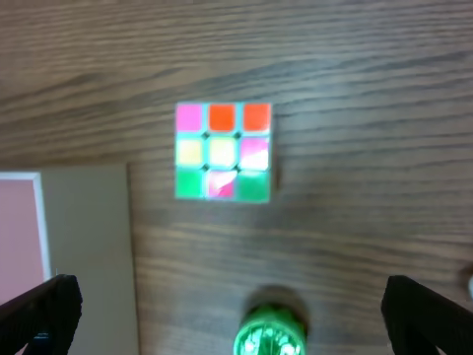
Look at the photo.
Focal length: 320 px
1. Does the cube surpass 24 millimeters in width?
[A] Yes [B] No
[A]
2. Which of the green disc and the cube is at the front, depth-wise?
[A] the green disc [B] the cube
[B]
